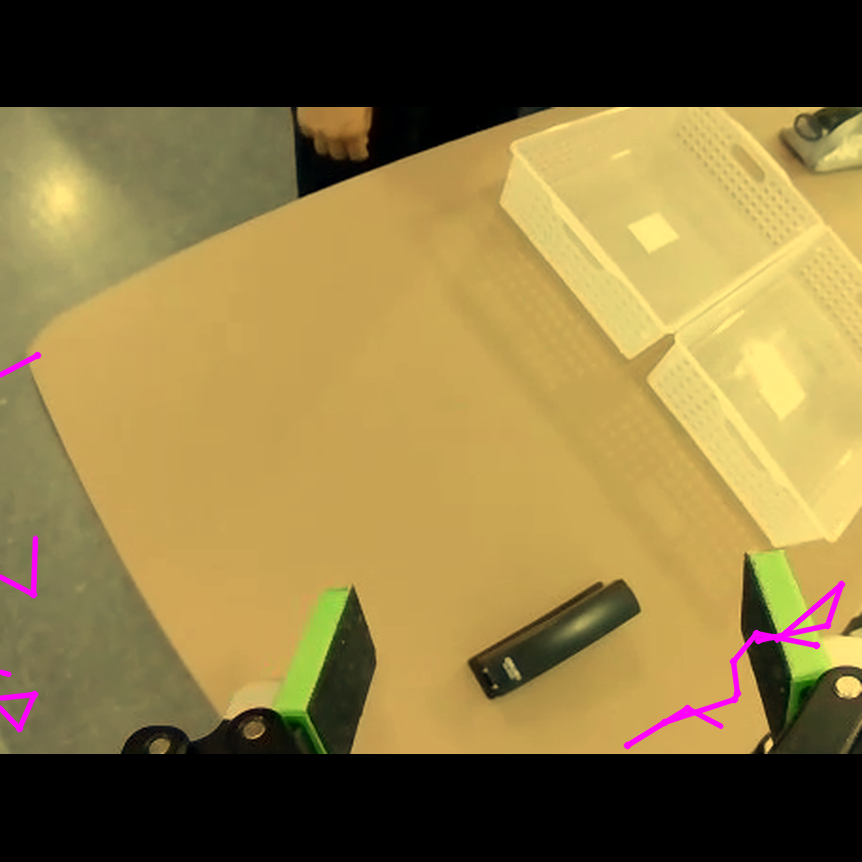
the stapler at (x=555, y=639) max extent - 12.2 cm
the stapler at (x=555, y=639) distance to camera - 43.5 cm
